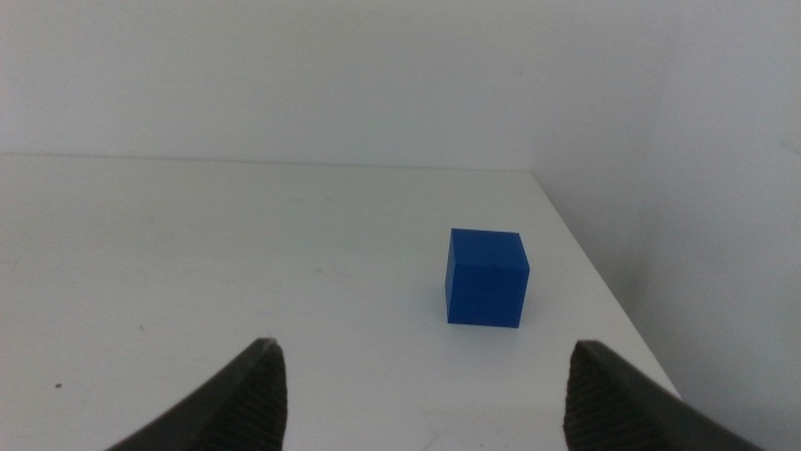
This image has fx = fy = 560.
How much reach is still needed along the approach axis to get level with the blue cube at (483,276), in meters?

0.237

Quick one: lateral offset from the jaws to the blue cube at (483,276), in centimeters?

right by 4.9

